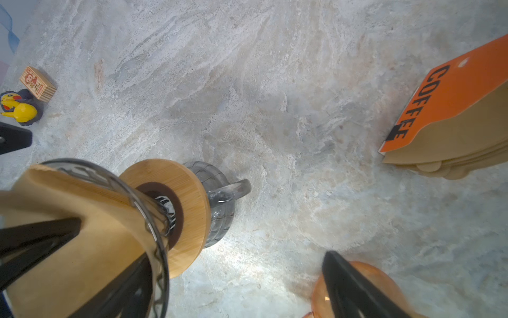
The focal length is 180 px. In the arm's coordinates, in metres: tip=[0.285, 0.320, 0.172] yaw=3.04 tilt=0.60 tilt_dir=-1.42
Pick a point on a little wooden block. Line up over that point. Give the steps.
Little wooden block: at (38, 83)
Where the gripper would land: (258, 209)
Gap right in the picture ≈ -0.379 m
Gap up in the picture ≈ 0.200 m
Picture right, in the arm's axes = (cos(yaw), sin(yaw)) = (cos(3.04), sin(3.04)) = (-0.995, 0.101)
Picture up, in the arm's axes = (-sin(yaw), cos(yaw)) = (-0.101, -0.995)
Move = gap right * picture right + gap up * picture up = -0.379 * (-0.995, 0.101) + 0.200 * (-0.101, -0.995) = (0.357, -0.237) m
Target = tip + move = (0.285, 0.320) + (0.357, -0.237) = (0.642, 0.083) m
Length of the move = sqrt(0.357^2 + (-0.237)^2) = 0.429 m
Lined up before moving (within 0.02 m)? 0.429 >= 0.02, so no
